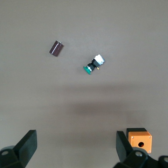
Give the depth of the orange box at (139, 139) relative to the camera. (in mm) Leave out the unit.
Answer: 495
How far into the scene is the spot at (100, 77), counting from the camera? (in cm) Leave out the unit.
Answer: 52.7
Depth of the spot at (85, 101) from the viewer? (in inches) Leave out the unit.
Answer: 21.4
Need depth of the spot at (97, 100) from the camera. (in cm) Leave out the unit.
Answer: 54.0
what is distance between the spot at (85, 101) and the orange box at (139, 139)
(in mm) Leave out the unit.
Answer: 247
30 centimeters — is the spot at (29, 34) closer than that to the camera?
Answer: no
